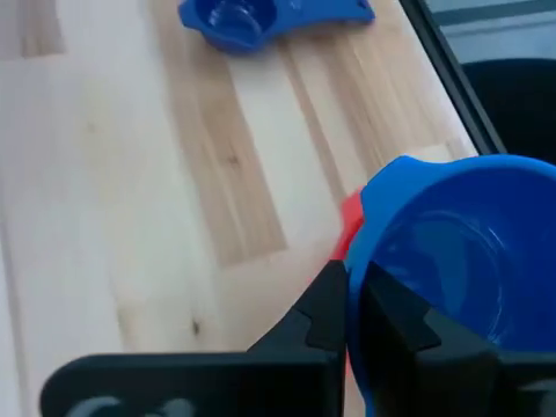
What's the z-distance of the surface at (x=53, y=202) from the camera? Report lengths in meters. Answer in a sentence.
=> From the viewpoint of this photo, the surface at (x=53, y=202) is 0.21 meters away.
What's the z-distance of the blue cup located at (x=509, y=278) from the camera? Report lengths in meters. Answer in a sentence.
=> From the viewpoint of this photo, the blue cup located at (x=509, y=278) is 0.12 meters away.
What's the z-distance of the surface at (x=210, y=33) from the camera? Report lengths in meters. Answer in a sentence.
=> From the viewpoint of this photo, the surface at (x=210, y=33) is 0.23 meters away.
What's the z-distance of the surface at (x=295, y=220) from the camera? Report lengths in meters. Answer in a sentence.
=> From the viewpoint of this photo, the surface at (x=295, y=220) is 0.21 meters away.
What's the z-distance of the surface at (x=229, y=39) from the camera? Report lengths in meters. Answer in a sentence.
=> From the viewpoint of this photo, the surface at (x=229, y=39) is 0.23 meters away.
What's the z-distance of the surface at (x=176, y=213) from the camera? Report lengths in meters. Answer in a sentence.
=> From the viewpoint of this photo, the surface at (x=176, y=213) is 0.21 meters away.
